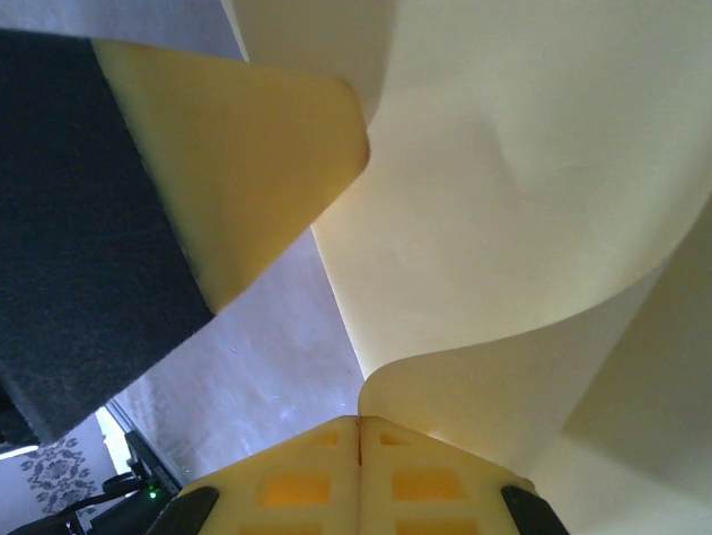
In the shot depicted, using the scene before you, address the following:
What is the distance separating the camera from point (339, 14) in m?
0.099

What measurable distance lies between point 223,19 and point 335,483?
0.128m

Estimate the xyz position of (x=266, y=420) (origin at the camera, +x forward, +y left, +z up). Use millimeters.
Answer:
(201, 41, -70)

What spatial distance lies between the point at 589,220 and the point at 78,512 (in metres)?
0.462

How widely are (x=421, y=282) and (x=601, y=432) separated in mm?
48

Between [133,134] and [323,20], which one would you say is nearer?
[133,134]

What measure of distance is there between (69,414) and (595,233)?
86mm

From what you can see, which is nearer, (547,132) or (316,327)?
(547,132)

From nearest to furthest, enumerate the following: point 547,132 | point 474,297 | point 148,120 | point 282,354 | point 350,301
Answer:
point 148,120
point 547,132
point 474,297
point 350,301
point 282,354

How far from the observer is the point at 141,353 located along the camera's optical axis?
6.2 cm

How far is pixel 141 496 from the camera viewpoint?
0.392m

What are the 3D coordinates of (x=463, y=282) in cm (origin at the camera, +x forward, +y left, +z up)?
(9.8, -2.4, -0.3)

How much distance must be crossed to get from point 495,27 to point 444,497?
0.078 meters

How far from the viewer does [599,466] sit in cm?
8.8

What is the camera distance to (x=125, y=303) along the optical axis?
58 mm

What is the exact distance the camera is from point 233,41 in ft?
0.426

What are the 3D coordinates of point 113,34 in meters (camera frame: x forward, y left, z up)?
(0.188, 0.103, 0.099)

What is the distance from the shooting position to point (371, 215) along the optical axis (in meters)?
0.112

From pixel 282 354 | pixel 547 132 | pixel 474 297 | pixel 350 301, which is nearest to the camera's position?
pixel 547 132

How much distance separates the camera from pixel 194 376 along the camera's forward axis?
257 millimetres

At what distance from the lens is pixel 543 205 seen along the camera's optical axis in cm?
8.0

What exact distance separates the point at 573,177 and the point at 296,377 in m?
0.124

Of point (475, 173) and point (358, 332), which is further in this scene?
point (358, 332)
